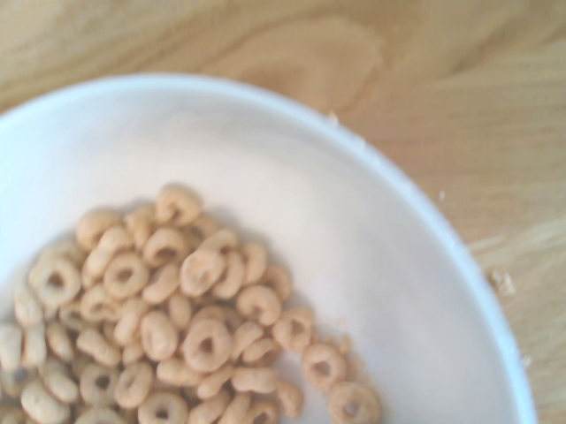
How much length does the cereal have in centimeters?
1.0 cm
